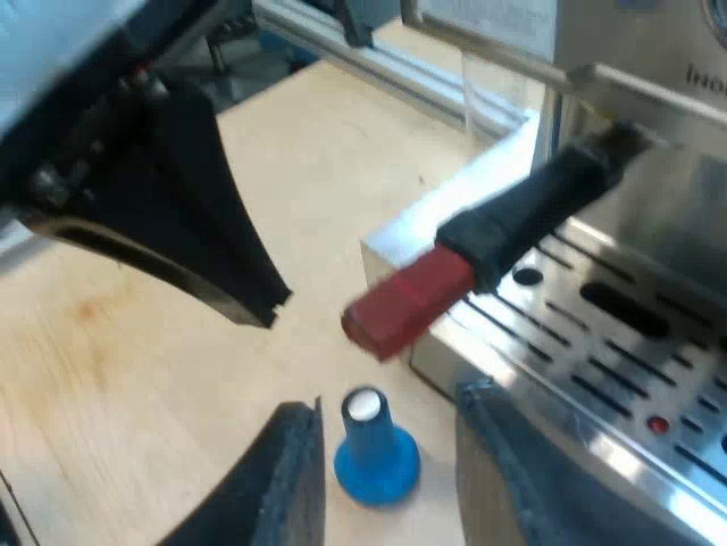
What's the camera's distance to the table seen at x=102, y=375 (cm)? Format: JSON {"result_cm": 48.1}
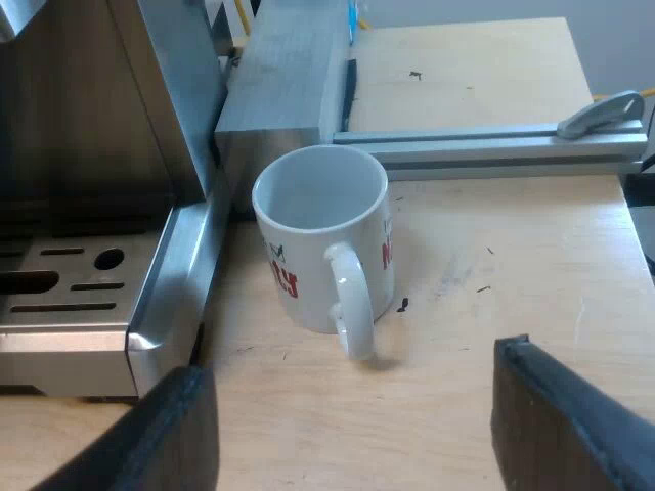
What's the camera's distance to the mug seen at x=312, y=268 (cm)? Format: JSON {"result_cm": 36.2}
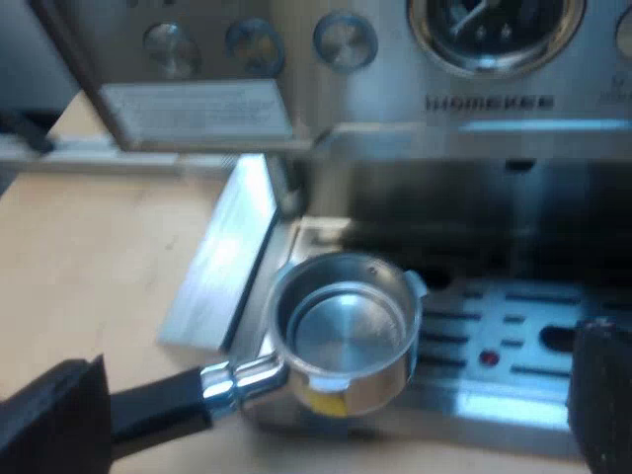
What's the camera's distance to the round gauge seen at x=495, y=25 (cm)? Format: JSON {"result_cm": 17.7}
